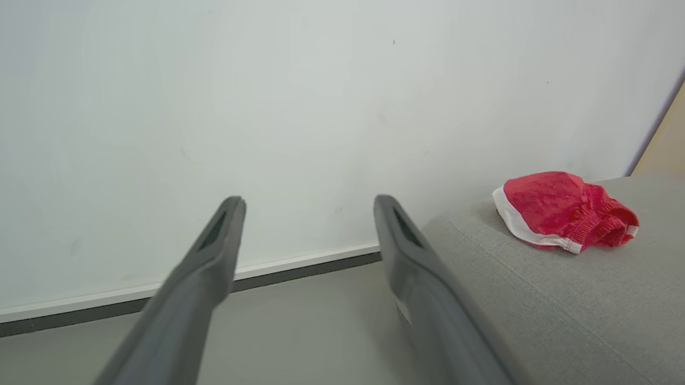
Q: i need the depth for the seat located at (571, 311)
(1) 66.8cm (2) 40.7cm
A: (2) 40.7cm
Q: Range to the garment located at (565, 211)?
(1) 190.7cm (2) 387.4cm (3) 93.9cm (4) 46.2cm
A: (4) 46.2cm
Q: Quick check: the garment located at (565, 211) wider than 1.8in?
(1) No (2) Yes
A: (2) Yes
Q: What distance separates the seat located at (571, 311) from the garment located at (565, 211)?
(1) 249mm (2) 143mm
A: (2) 143mm
